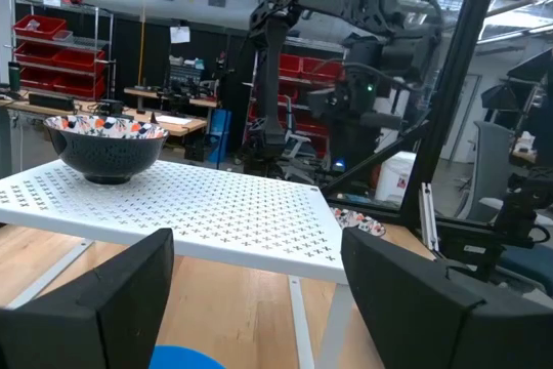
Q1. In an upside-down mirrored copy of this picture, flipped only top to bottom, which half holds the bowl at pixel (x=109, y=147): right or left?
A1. Left.

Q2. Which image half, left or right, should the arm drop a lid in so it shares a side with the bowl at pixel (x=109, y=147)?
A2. Left.

